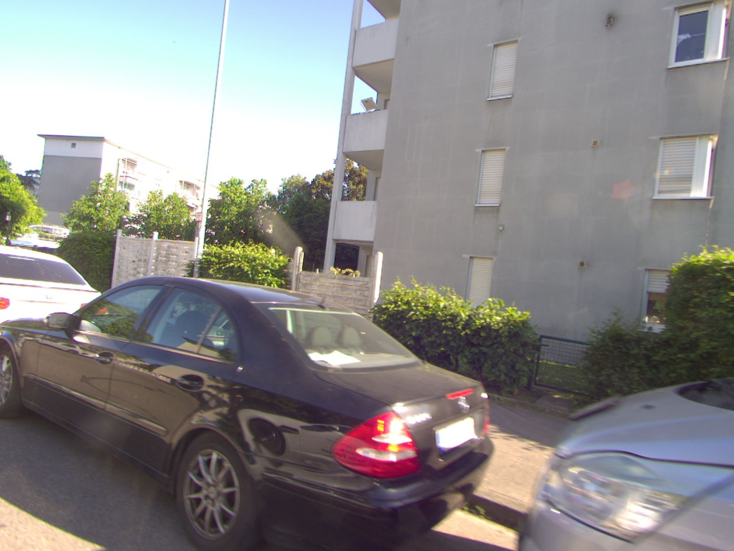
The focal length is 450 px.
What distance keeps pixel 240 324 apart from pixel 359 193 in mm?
38271

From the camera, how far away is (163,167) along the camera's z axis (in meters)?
74.2

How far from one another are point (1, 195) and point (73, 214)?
32.9m

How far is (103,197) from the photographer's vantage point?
59156 mm

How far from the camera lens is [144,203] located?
71.1 m

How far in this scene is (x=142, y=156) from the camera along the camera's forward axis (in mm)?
69724

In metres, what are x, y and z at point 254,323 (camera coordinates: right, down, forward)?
(-0.66, 0.27, 2.68)

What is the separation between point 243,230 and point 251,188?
448 centimetres

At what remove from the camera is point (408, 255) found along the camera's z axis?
13.0 metres

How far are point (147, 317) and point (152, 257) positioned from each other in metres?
9.90

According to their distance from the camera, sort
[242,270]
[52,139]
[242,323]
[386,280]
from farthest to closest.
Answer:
[52,139] > [386,280] > [242,270] > [242,323]

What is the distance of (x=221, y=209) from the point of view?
45.1 m

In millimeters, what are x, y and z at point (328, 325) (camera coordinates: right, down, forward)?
(-253, 309, 2923)

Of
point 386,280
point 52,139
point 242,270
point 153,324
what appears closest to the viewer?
point 153,324

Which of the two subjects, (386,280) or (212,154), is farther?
(386,280)

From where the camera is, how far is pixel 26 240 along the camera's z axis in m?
31.4

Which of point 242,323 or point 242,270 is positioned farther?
point 242,270

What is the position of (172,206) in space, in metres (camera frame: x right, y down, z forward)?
(-23.70, -8.05, 55.87)

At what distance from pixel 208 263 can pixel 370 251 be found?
7153mm

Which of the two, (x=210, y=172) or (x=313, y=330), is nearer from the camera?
(x=313, y=330)

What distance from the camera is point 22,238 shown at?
101 ft

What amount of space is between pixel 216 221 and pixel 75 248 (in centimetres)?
2990

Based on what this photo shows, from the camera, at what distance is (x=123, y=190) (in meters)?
61.0
